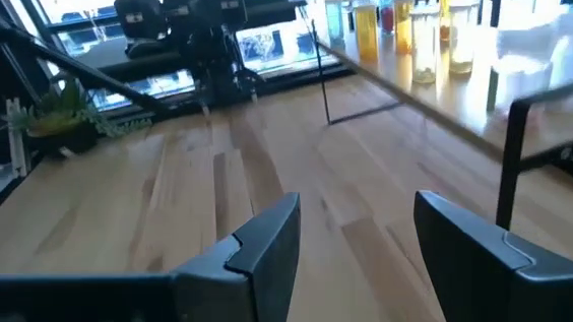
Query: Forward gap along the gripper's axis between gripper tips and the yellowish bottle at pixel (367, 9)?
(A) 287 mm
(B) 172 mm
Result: (A) 287 mm
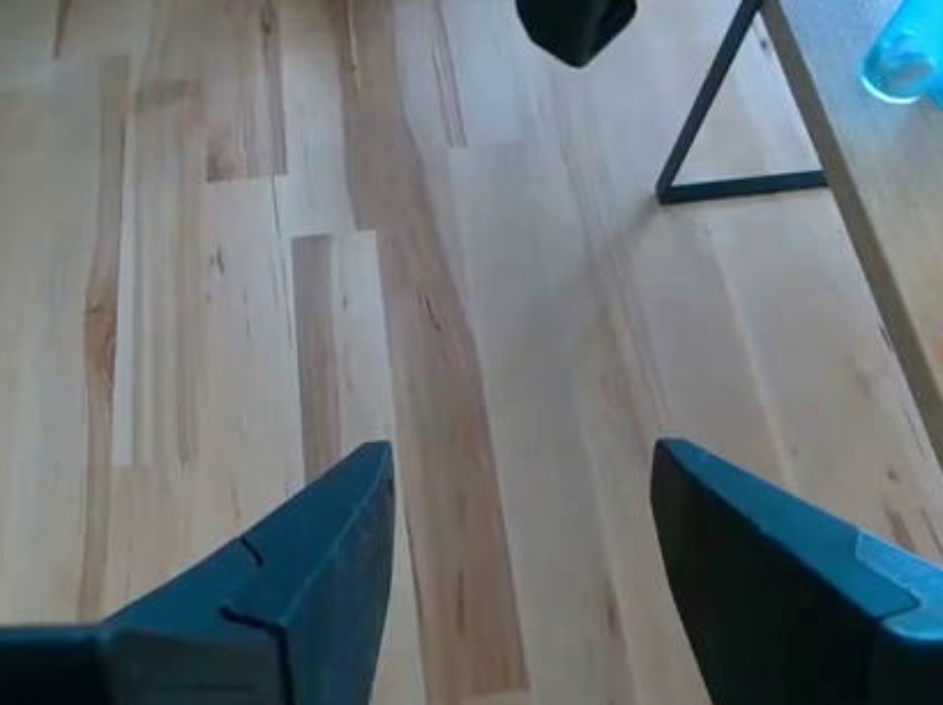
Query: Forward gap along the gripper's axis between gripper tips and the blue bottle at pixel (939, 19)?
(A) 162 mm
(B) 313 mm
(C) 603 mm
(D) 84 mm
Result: (A) 162 mm
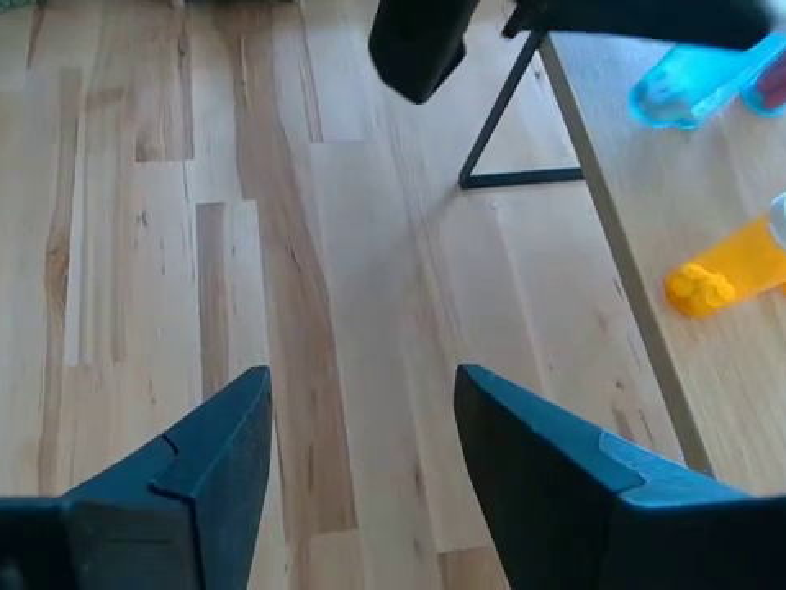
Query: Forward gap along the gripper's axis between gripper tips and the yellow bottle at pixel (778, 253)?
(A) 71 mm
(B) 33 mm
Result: (A) 71 mm
